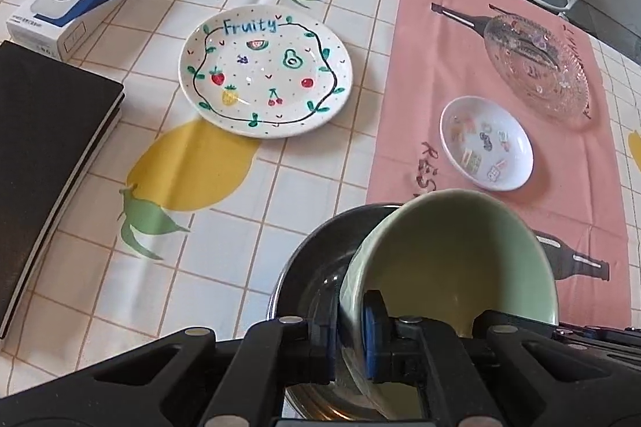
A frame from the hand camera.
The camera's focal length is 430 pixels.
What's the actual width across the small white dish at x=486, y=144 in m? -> Around 0.098 metres.
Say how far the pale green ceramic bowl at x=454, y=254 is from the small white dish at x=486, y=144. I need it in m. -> Around 0.222 metres.
